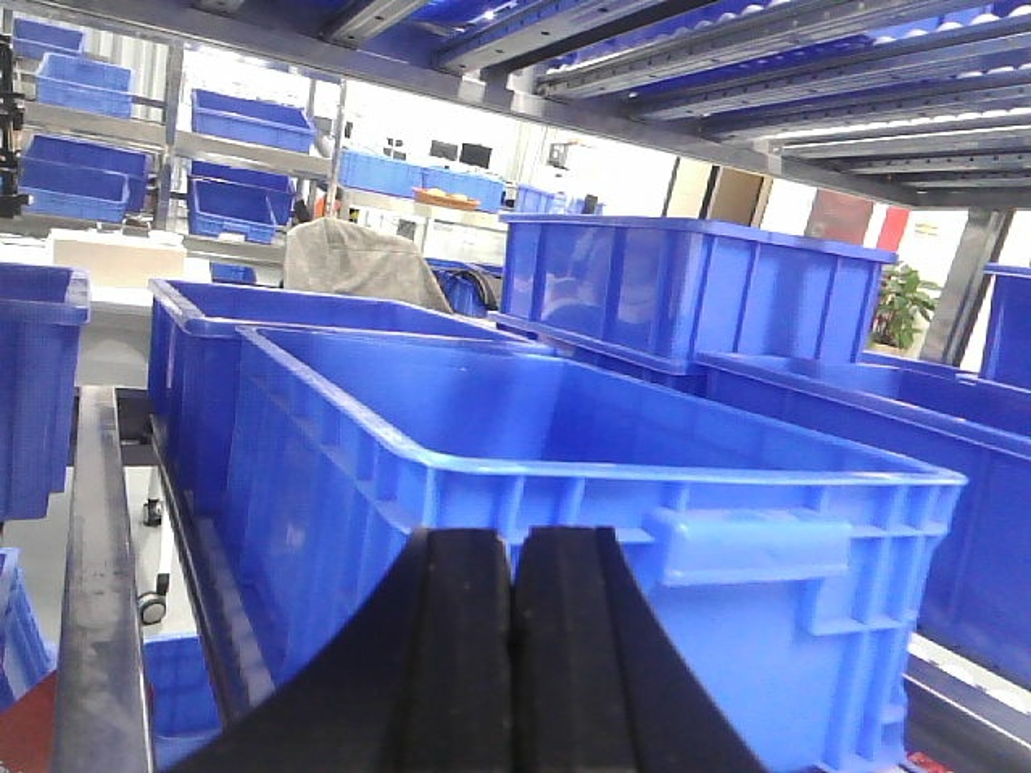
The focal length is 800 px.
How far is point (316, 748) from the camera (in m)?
0.07
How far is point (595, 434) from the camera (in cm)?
68.7
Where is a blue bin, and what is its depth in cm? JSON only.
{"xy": [778, 540], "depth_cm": 34.0}
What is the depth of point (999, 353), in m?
1.03
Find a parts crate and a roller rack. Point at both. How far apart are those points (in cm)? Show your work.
Parts crate: pixel (641, 290), depth ≈ 91.2 cm
Roller rack: pixel (796, 89), depth ≈ 93.6 cm
Offset across the image ≈ 30.0 cm
Depth offset = 93.6 - 91.2 = 2.4 cm
Total distance = √(offset across the image² + depth offset²) = √(30.0² + 2.4²) = 30.1 cm
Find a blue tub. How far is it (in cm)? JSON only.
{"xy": [989, 411], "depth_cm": 92.0}
